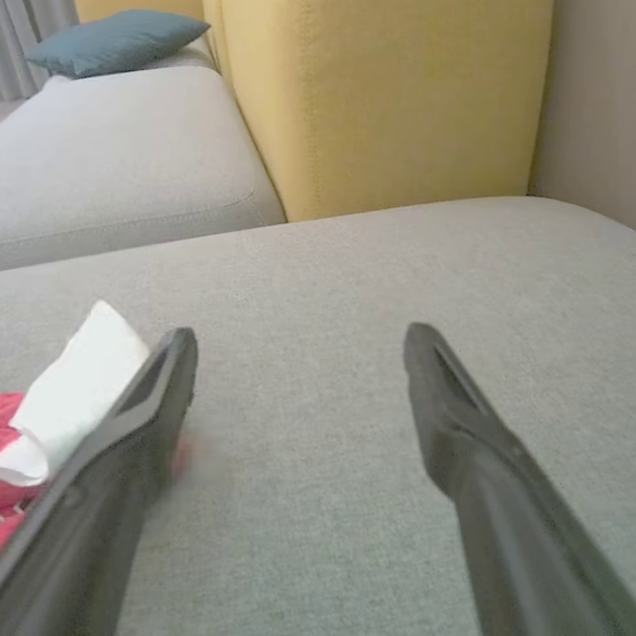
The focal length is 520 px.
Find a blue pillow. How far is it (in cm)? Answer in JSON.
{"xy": [117, 43], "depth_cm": 157.4}
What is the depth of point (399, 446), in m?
0.26
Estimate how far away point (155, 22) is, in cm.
166.6
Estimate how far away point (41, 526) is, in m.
0.06
